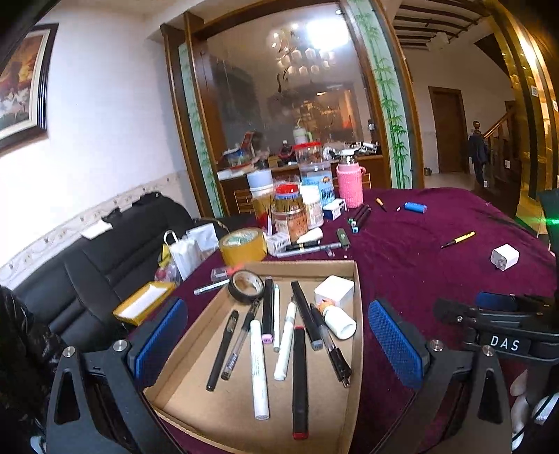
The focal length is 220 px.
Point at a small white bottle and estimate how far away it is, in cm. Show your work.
Pixel: (337, 321)
Opposite edges: (330, 330), (347, 313)
Size in the image = √((347 - 330)² + (330 - 313)²) = 24 px
Actual size ≈ 2.8 cm
Depth = focal length · actual size / size in the image = 220 · 2.8 / 24 = 25.7 cm
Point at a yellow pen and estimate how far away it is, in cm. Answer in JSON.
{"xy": [458, 239], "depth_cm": 35.6}
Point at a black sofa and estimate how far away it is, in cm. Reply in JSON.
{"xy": [104, 244], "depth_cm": 88.5}
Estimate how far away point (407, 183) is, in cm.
135.6
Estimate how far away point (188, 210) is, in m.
1.853
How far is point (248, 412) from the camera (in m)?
0.162
